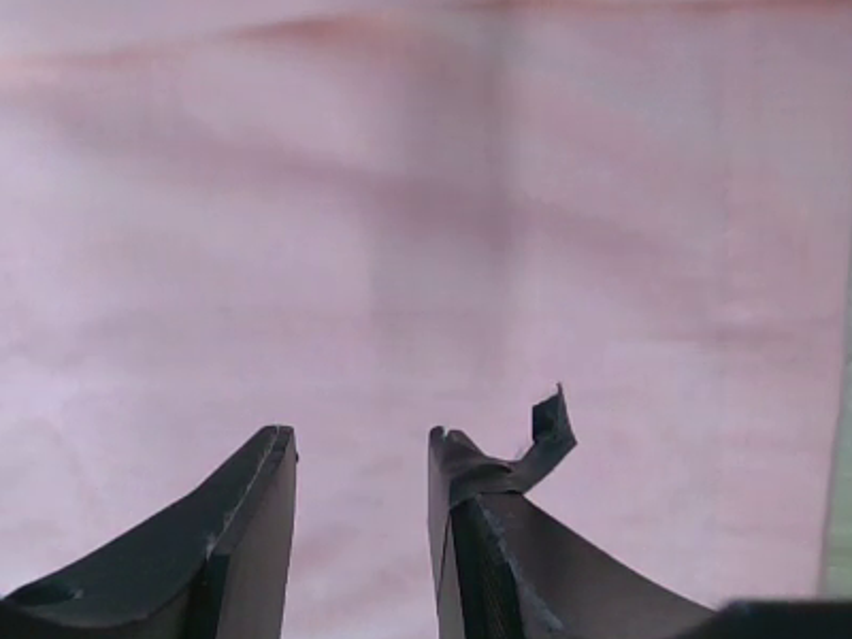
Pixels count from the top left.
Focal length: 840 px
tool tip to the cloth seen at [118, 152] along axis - 0.087 metres
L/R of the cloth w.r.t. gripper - left
